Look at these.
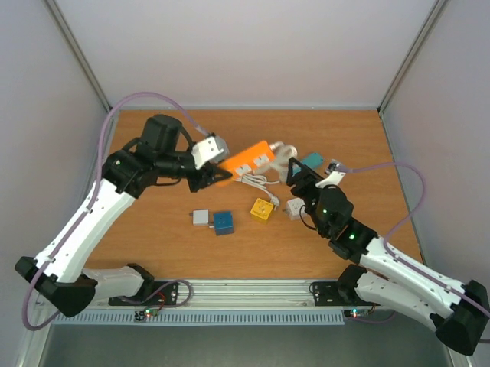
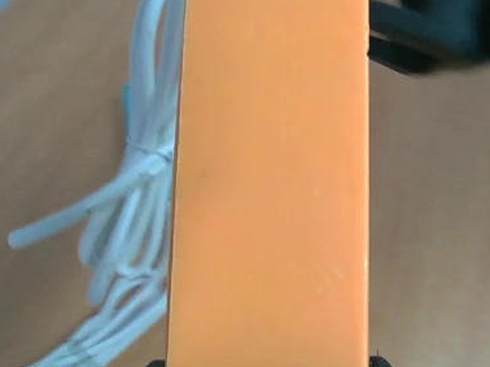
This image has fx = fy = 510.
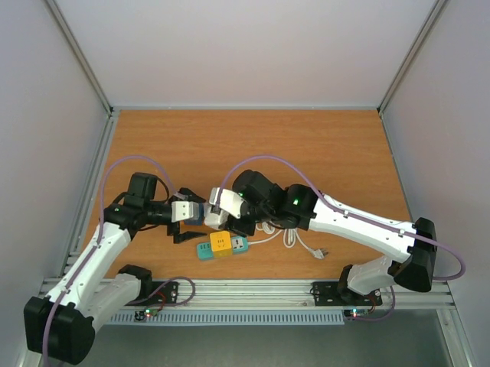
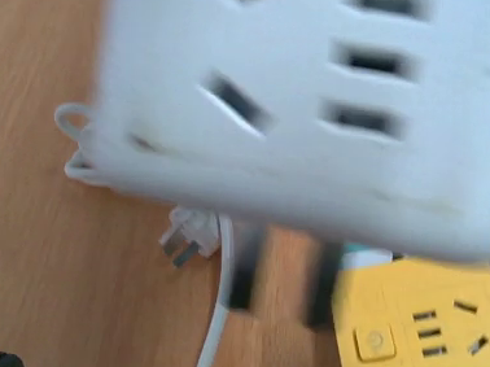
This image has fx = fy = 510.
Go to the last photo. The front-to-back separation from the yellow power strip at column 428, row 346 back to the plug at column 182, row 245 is 5.5 inches.
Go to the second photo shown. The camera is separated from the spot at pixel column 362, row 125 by 3.2 inches.
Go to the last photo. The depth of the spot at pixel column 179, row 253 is 12.2 inches.
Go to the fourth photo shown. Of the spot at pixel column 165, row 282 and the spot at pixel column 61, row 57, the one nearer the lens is the spot at pixel column 165, row 282.
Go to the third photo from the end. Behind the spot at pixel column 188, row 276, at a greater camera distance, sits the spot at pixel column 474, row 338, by 13.6 inches.
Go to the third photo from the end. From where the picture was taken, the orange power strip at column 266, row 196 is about 3.2 inches away.
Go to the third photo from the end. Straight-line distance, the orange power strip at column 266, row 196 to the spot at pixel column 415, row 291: 16.1 inches.
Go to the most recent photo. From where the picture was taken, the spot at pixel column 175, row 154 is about 2.4 inches away.
